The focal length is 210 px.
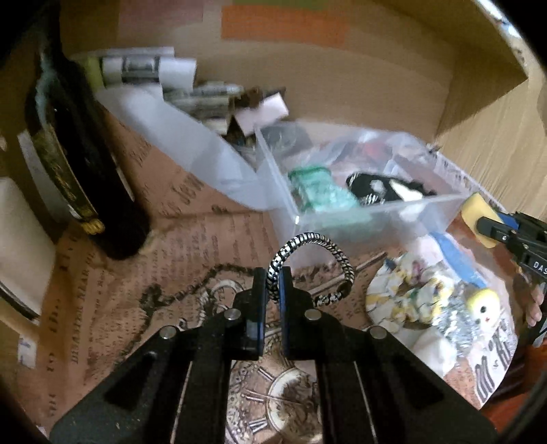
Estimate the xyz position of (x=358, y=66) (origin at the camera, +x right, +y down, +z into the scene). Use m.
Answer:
(0.153, -0.278, 0.277)

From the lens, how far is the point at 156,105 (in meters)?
0.166

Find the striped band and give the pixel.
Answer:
(313, 265)

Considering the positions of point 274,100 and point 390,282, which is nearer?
point 390,282

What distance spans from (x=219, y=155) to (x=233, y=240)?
10.2cm

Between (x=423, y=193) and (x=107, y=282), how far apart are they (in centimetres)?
39.4

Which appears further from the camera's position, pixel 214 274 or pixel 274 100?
pixel 274 100

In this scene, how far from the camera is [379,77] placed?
0.294 metres

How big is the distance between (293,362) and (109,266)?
0.209 metres

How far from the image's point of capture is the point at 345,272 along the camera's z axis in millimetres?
137

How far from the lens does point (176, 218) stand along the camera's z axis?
21.3cm

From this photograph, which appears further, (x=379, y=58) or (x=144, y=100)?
(x=379, y=58)

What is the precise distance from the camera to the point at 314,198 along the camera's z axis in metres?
0.206

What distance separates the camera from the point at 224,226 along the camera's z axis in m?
0.213

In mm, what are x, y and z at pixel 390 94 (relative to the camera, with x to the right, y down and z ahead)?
(239, -258, 321)

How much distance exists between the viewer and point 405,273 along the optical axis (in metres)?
0.163

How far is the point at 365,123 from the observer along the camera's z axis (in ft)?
1.206

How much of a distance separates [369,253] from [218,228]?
156 mm
